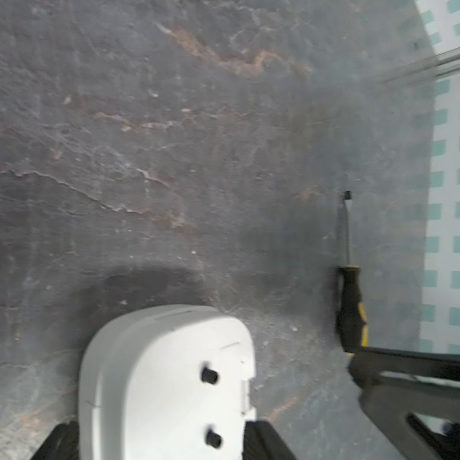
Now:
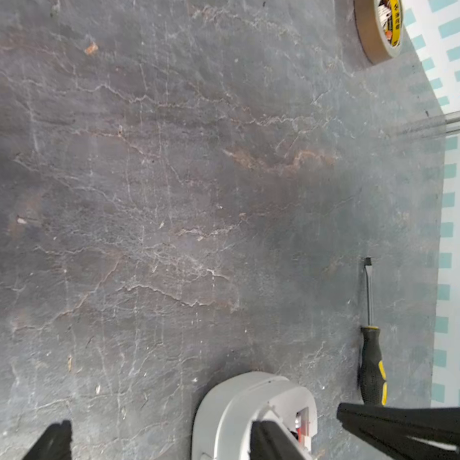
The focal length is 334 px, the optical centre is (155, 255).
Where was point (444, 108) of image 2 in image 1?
[436, 47]
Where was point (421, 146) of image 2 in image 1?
[410, 82]
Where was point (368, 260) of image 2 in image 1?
[348, 194]
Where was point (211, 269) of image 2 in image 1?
[143, 169]
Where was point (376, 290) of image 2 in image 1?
[357, 228]
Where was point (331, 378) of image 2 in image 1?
[304, 319]
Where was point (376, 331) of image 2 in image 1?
[356, 271]
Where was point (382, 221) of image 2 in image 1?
[365, 154]
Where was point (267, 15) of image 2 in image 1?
out of view
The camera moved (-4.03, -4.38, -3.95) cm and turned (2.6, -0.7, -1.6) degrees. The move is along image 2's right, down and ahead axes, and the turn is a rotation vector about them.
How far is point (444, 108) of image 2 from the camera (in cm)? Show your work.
Same point in image 1: (436, 47)
Lens distortion: small, but non-square pixels can throw off triangulation
Depth by eye: about 69.1 cm
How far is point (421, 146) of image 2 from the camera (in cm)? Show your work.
Same point in image 1: (410, 82)
Lens distortion: small, but non-square pixels can throw off triangulation
Depth by eye: about 54.9 cm
